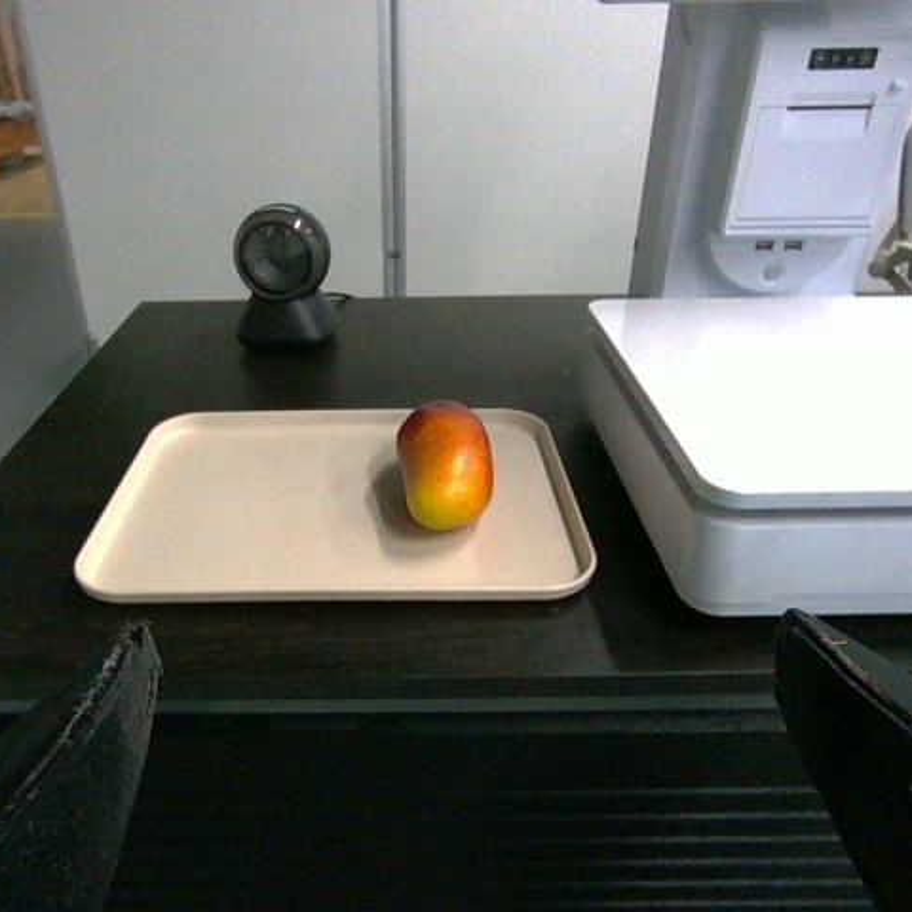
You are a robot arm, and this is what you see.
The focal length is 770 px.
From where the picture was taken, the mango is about 46.1 cm away.
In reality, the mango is 5.6 cm wide.
